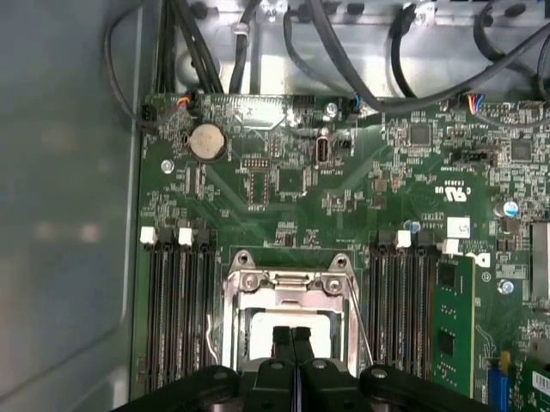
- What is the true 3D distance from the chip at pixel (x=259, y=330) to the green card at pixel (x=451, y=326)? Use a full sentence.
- The real-world distance between the chip at pixel (x=259, y=330) and the green card at pixel (x=451, y=326) is approximately 99 millimetres.
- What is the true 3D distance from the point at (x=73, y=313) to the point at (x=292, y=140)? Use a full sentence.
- The real-world distance between the point at (x=73, y=313) and the point at (x=292, y=140) is approximately 139 millimetres.
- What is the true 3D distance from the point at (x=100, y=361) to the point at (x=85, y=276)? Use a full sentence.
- The real-world distance between the point at (x=100, y=361) and the point at (x=85, y=276) is approximately 46 millimetres.
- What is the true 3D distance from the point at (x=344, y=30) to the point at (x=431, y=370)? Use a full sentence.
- The real-world distance between the point at (x=344, y=30) and the point at (x=431, y=370) is approximately 208 millimetres.
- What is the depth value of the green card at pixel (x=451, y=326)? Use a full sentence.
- The photo places the green card at pixel (x=451, y=326) at a depth of 169 millimetres.
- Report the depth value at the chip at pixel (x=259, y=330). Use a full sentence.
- The distance from the camera to the chip at pixel (x=259, y=330) comes out to 185 millimetres.
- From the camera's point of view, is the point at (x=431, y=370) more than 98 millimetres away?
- yes
